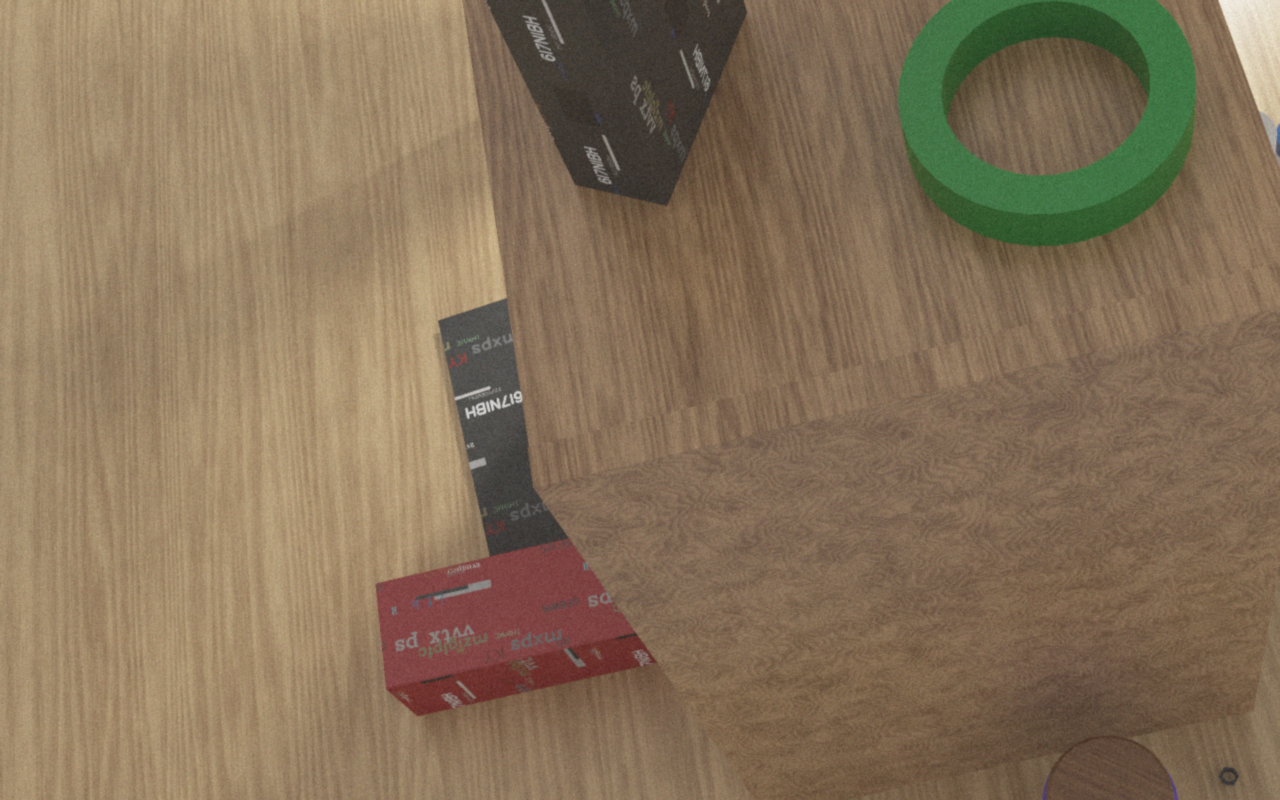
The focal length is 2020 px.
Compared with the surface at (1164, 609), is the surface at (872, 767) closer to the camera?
no
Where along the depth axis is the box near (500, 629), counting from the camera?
1.24 metres
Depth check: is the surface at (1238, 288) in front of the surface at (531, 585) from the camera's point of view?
yes
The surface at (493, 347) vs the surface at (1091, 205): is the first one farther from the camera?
yes
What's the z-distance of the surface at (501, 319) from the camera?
1.40 metres
